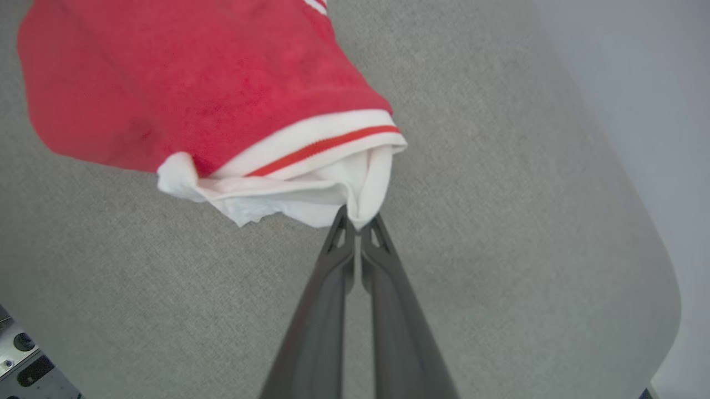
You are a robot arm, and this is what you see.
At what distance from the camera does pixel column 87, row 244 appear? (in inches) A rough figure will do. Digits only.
7
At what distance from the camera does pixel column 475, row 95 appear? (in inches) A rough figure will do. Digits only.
9
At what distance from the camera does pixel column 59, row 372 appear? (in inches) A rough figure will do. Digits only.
7
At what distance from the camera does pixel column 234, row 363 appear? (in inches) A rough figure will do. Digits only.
7
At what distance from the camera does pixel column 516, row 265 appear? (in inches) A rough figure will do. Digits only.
9
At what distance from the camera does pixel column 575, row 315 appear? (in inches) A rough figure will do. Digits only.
10
